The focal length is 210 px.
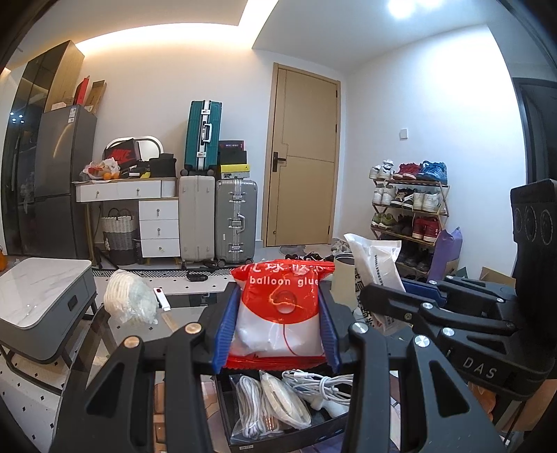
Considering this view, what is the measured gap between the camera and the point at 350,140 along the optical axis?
92.24 inches

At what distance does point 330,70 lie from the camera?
2149 millimetres

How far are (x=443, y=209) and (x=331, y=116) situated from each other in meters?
1.771

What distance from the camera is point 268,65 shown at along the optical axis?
1.895 m

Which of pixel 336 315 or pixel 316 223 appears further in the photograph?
pixel 316 223

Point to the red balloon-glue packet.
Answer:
(279, 310)

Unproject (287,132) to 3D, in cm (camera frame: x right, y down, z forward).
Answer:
(11.3, -109.4, 218.6)

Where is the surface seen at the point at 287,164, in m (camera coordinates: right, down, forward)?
(0.120, -0.737, 2.284)

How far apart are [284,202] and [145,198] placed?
146.7 cm

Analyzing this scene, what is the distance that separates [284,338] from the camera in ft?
0.321

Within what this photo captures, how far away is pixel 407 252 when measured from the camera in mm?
1483

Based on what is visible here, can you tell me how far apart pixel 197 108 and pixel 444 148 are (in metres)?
1.998

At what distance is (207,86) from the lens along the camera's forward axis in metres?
1.754

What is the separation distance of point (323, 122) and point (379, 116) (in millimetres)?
713

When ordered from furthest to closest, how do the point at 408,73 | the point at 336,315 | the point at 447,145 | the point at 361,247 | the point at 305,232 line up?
the point at 305,232 > the point at 408,73 > the point at 447,145 > the point at 361,247 > the point at 336,315

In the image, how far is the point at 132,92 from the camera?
1469 millimetres

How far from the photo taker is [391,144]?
5.790 feet

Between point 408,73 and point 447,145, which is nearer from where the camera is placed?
point 447,145
